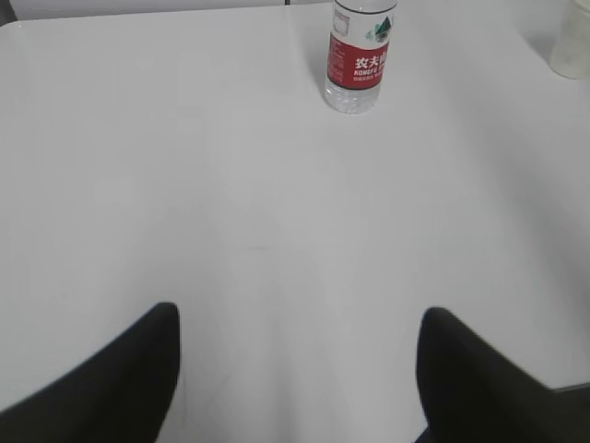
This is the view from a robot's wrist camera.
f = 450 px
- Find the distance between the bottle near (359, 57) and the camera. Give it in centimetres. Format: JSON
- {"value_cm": 42.0}
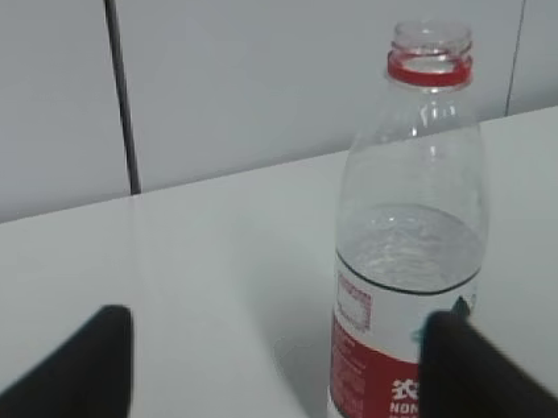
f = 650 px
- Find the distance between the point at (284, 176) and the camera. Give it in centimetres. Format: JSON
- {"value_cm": 56.9}
